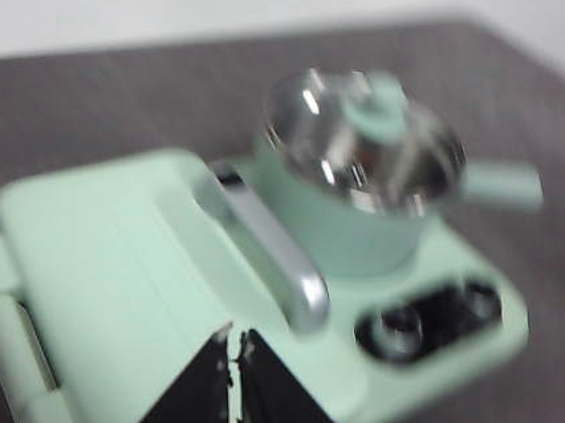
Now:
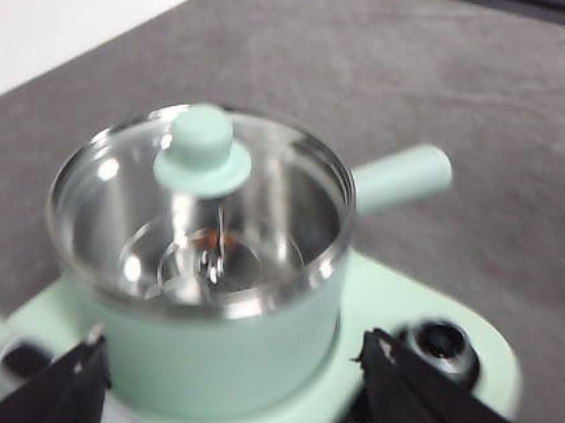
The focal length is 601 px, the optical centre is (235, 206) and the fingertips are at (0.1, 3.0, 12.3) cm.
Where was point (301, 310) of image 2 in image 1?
[397, 228]
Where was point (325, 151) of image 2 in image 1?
[457, 144]
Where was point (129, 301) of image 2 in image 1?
[301, 170]
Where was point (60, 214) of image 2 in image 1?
[272, 106]
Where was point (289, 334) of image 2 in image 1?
[383, 238]
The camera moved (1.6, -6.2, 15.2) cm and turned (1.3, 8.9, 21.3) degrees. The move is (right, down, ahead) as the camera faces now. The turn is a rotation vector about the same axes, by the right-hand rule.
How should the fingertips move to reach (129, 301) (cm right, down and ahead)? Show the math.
In image 1: (301, 170)
Lens distortion: small
Corrected for the turn = (301, 170) rotated by (-1.3, -8.9, -21.3) degrees = (194, 179)
Disparity in y = 179 - 301 = -122 px
Pixels from centre = 179 - 206 = -27 px
Depth = (focal length * move down - pixels from centre * move ahead) / disparity = (601 * (-6.2) - (-27) * 15.2) / (-122) = (-3726.2 - (-410.4)) / (-122) = -3315.8 / (-122) = 27.2 cm
Right of the camera = (x - centre x) * depth / focal length = (129 - 235) * 27.2 / 601 = -4.8 cm
Down from the camera = (y - centre y) * depth / focal length = (301 - 206) * 27.2 / 601 = 4.3 cm
Offset = (right, down, depth) - fingertips = (-4.8, 4.3, 27.2) - (0.1, 3.0, 12.3) = (-4.9, 1.3, 14.9) cm
Would closing now pinch that exact spot? no
